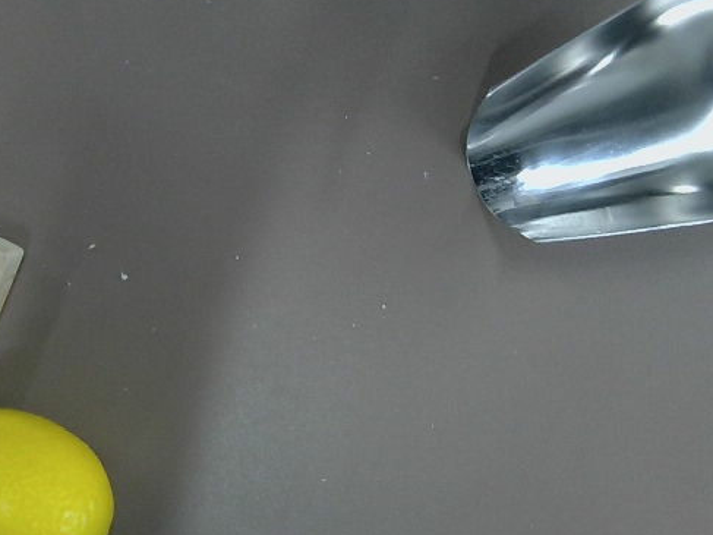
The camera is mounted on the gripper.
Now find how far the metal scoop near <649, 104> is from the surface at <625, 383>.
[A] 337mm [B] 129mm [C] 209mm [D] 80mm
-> B
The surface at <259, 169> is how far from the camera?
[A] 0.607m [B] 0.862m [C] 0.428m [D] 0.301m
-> D
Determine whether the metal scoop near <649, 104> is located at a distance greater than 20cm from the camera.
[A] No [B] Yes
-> B
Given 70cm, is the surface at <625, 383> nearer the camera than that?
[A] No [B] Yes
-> B
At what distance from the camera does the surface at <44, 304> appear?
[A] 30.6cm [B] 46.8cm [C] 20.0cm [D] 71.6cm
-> A
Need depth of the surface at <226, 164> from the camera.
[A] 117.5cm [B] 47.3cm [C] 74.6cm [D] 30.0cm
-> D
